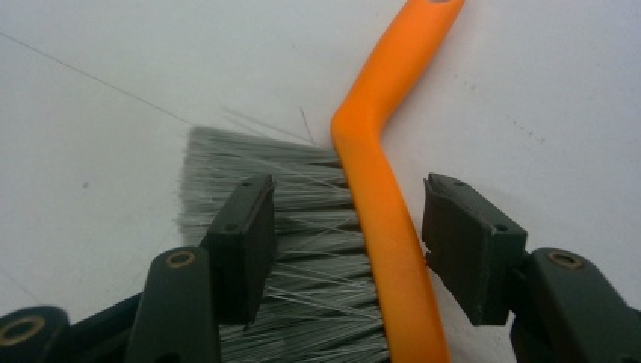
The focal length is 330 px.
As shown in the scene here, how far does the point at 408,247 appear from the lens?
0.094 meters

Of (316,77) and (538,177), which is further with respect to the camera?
(316,77)

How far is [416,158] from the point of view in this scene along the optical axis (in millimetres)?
133

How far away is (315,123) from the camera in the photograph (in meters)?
0.146

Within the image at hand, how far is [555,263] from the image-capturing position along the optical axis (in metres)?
0.062

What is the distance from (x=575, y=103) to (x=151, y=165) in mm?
182

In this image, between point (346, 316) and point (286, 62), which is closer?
point (346, 316)

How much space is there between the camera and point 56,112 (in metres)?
0.168

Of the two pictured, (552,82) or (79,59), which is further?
(79,59)

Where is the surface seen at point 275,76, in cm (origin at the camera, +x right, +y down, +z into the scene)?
(-2.1, -5.1, 16.0)

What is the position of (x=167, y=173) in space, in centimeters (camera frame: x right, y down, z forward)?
(-6.7, -0.3, 14.4)

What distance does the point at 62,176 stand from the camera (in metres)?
0.151

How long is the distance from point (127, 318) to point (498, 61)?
0.541ft

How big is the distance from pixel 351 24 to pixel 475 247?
136mm

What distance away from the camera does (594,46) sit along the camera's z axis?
0.471ft

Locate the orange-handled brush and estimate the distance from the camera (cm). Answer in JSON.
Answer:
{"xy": [383, 227], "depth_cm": 9.7}

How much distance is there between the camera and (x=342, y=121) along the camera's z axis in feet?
0.397

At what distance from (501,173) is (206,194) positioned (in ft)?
0.387
